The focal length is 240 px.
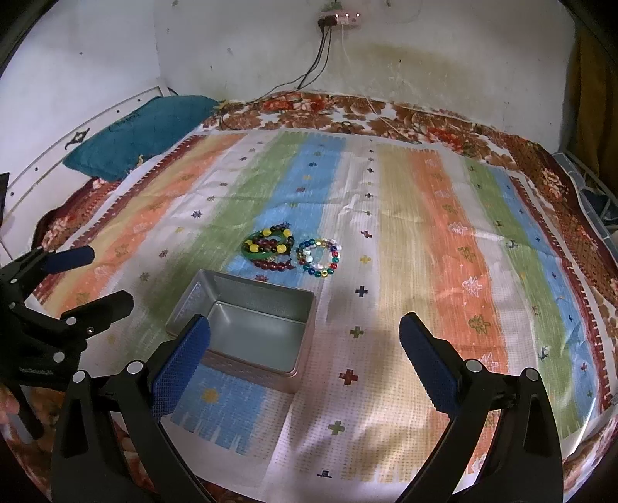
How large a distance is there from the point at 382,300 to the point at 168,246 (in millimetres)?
365

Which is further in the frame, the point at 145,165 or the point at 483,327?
the point at 145,165

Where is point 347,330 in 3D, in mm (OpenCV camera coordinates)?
(48, 94, 275)

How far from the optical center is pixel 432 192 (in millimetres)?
484

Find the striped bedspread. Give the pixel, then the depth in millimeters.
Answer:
[386,217], 415 millimeters

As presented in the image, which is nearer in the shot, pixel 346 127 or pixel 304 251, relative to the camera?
pixel 304 251

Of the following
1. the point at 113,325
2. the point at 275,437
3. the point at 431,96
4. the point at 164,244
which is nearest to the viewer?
the point at 275,437

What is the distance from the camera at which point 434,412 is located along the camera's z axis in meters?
0.19

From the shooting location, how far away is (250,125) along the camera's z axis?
79.9cm

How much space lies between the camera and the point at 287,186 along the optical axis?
0.50m

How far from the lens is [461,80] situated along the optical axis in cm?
63.2

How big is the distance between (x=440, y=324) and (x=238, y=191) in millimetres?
461

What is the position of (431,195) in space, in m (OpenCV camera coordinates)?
(0.278, -0.131, 0.475)

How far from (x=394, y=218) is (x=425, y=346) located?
0.36 m

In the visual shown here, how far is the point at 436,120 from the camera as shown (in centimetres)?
73.2

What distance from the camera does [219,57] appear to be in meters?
0.80

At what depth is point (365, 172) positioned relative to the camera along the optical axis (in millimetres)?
529

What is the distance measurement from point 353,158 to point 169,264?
50.0 centimetres
